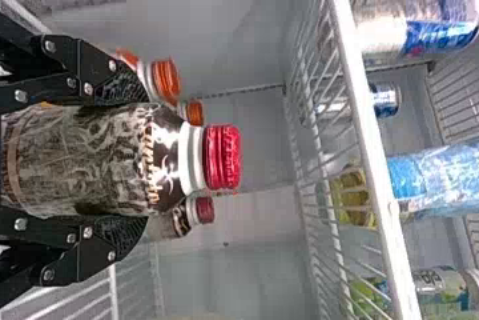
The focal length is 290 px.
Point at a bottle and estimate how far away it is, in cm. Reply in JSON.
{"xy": [119, 160], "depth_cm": 14.2}
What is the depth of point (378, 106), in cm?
40.0
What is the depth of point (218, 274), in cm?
52.9
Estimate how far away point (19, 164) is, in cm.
15.1
